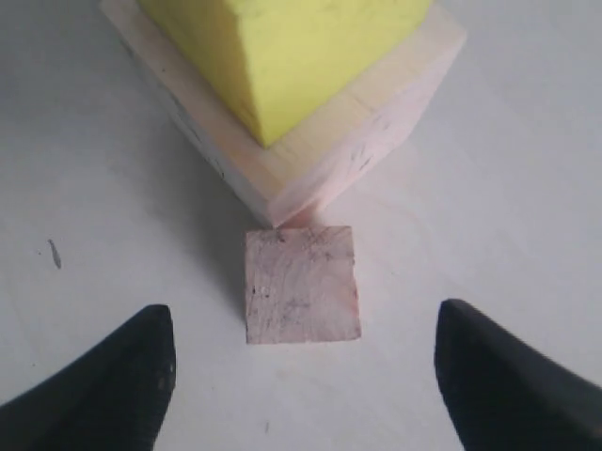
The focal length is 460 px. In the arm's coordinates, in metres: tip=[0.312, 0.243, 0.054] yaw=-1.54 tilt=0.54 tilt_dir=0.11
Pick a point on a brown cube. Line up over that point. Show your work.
Brown cube: at (302, 291)
Where the gripper would land: (307, 327)
Gap right in the image: about -0.002 m
Gap up in the image: about 0.011 m
Image right, in the arm's axes = (cos(yaw), sin(yaw)) = (cos(-1.54), sin(-1.54)) = (0.031, -1.000)
Image up, in the arm's axes = (-sin(yaw), cos(yaw)) = (1.000, 0.031)
Move = gap right * image right + gap up * image up = -0.002 * (0.031, -1.000) + 0.011 * (1.000, 0.031) = (0.011, 0.002) m
Target = tip + move = (0.312, 0.243) + (0.011, 0.002) = (0.323, 0.245) m
Length of the move = sqrt(0.011^2 + 0.002^2) = 0.011 m
Already lined up (within 0.02 m)? 0.011 < 0.02, so yes
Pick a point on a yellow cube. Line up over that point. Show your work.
Yellow cube: at (275, 56)
Where the gripper would land: (307, 327)
Gap right in the image: about -0.006 m
Gap up in the image: about 0.056 m
Image right, in the arm's axes = (cos(yaw), sin(yaw)) = (cos(-1.54), sin(-1.54)) = (0.031, -1.000)
Image up, in the arm's axes = (-sin(yaw), cos(yaw)) = (1.000, 0.031)
Move = gap right * image right + gap up * image up = -0.006 * (0.031, -1.000) + 0.056 * (1.000, 0.031) = (0.056, 0.008) m
Target = tip + move = (0.312, 0.243) + (0.056, 0.008) = (0.368, 0.251) m
Length of the move = sqrt(0.056^2 + 0.008^2) = 0.057 m
Already lined up (within 0.02 m)? 0.057 >= 0.02, so no
